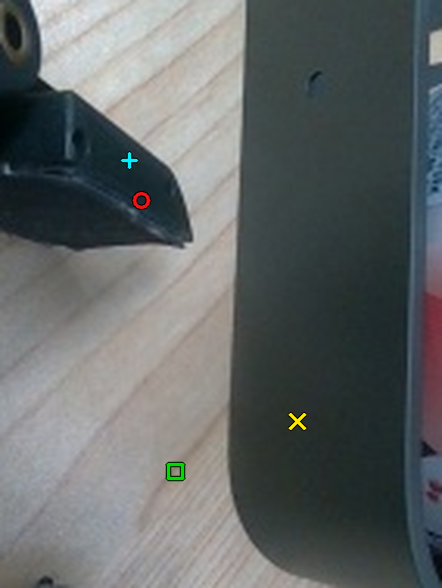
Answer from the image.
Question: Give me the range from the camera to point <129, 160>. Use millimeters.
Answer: 77

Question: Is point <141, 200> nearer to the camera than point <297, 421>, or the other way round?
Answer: point <141, 200>

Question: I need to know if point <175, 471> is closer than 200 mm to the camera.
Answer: Yep

